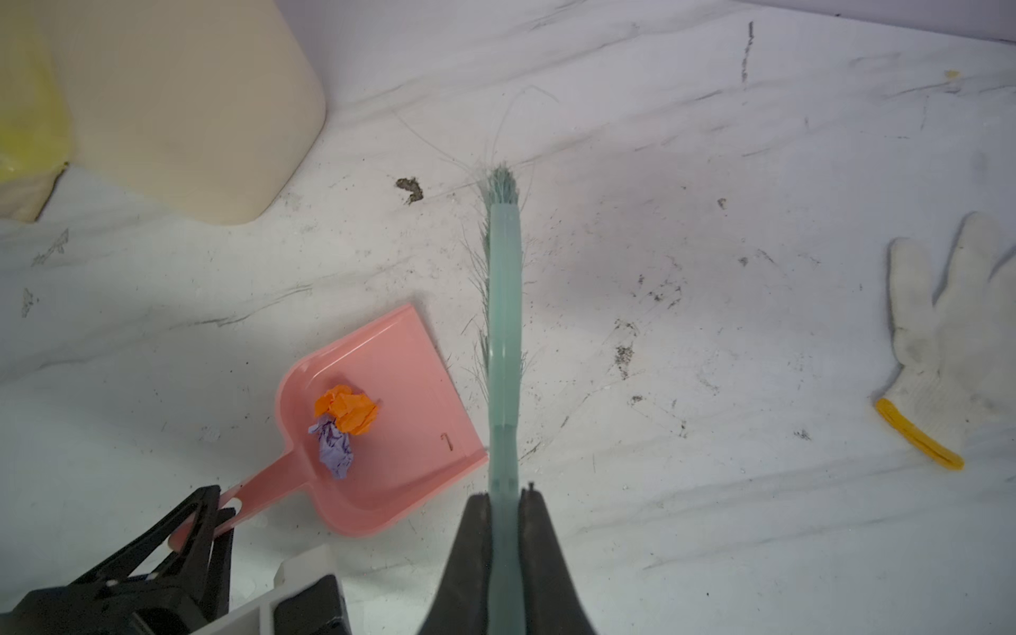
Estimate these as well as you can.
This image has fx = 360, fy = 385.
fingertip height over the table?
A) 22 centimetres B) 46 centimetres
A)

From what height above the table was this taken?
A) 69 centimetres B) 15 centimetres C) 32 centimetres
C)

